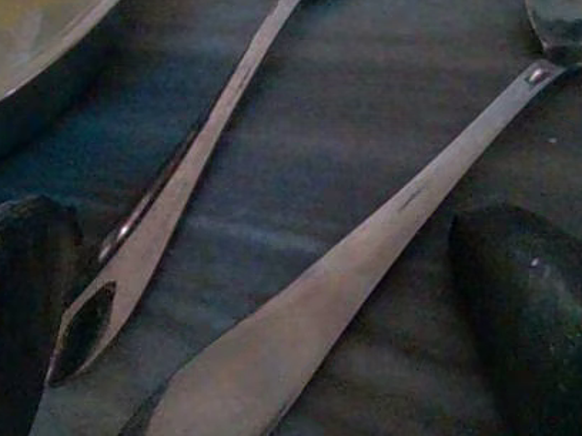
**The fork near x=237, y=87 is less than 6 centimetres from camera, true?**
no

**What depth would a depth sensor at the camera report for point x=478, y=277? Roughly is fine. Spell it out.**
nine centimetres

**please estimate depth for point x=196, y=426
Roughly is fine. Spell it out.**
nine centimetres

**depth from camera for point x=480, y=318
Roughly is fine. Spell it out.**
ten centimetres

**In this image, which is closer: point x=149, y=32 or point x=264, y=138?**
point x=264, y=138

